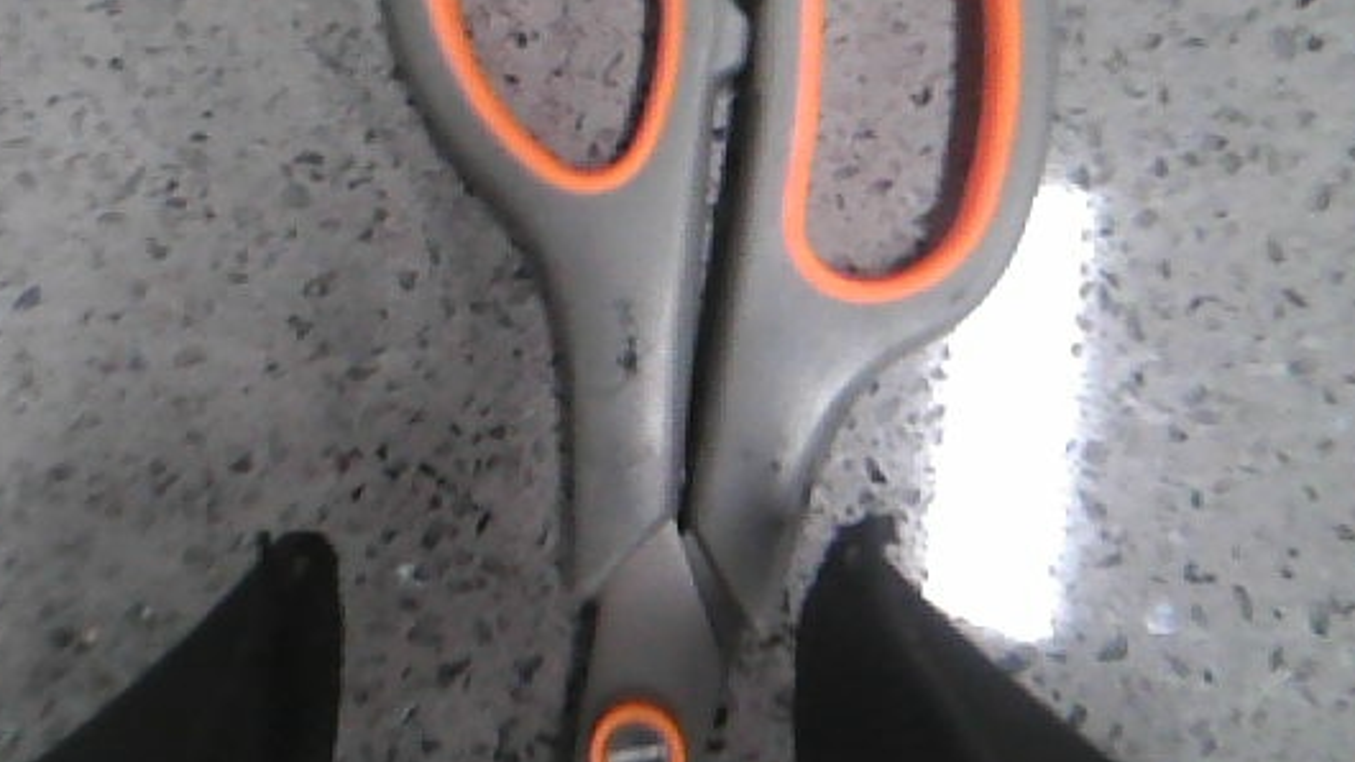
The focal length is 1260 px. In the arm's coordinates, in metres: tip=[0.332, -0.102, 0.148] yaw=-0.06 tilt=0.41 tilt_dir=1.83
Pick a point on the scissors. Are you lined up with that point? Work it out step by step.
Scissors: at (709, 397)
Spot straight below the gripper: (600, 566)
Error right in the picture ≈ 0.012 m
Error up in the picture ≈ 0.020 m
Picture right, in the arm's axes = (cos(yaw), sin(yaw)) = (cos(-0.06), sin(-0.06)) = (0.998, -0.060)
Picture up, in the arm's axes = (-sin(yaw), cos(yaw)) = (0.060, 0.998)
Move = error right · picture right + error up · picture up = 0.012 · (0.998, -0.060) + 0.020 · (0.060, 0.998) = (0.013, 0.019) m
New position = tip + move = (0.332, -0.102) + (0.013, 0.019) = (0.345, -0.083) m
Length of the move = √(0.013² + 0.019²) = 0.023 m
Lined up (within 0.02 m)? 0.023 ≥ 0.02, so no
